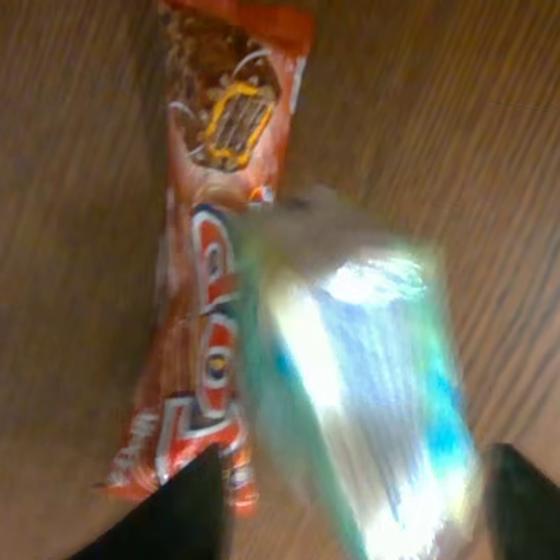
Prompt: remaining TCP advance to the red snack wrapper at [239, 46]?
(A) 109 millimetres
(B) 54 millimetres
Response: A

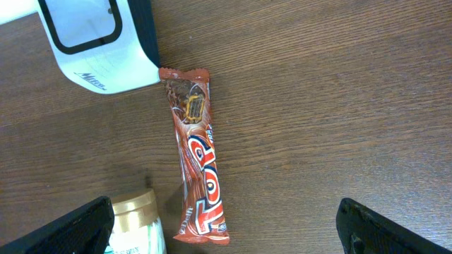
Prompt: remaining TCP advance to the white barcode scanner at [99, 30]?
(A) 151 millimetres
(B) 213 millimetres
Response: A

